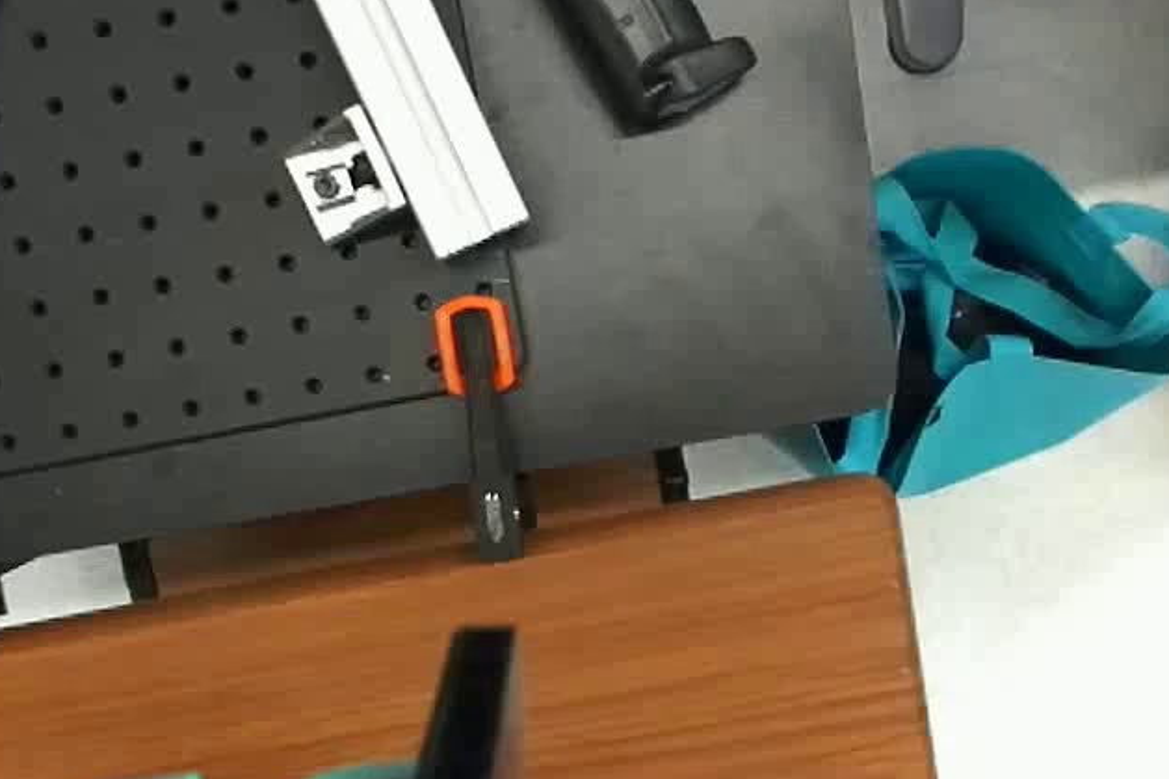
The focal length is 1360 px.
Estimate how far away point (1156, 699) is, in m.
1.377
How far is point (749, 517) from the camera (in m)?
0.563
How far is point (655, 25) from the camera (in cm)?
52.5
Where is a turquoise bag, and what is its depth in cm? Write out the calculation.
Location: (1041, 339)
Edge pixels: (993, 467), (1055, 180)
Apparent size = sqrt((1055 - 993)^2 + (467 - 180)^2) = 294 px
Actual size: about 22.3 cm
Depth = focal length * actual size / apparent size = 1360 * 22.3 / 294 = 103.2 cm
